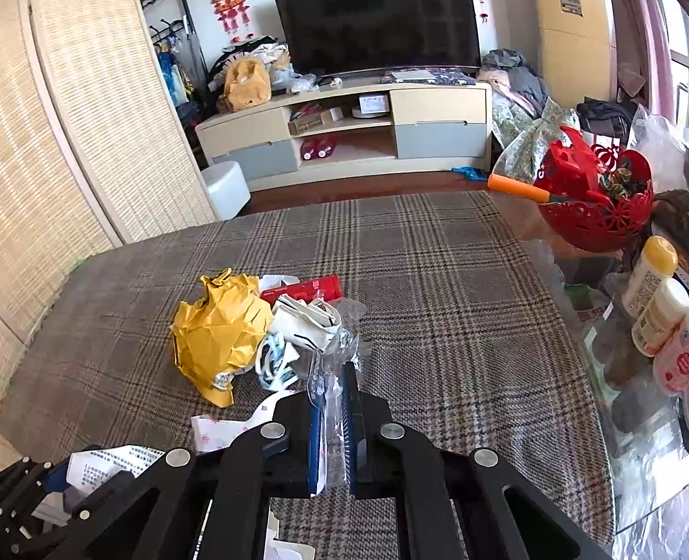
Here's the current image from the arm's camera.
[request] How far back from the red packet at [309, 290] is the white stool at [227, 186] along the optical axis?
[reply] The white stool at [227, 186] sits 932 millimetres further back.
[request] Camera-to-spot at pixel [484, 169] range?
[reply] It's 1401 millimetres away.
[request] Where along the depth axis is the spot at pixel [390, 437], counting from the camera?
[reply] About 74 millimetres from the camera.
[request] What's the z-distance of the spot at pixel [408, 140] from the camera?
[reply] 1344 millimetres or so.
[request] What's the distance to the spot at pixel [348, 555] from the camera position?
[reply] The camera is 156 millimetres from the spot at pixel [348, 555].
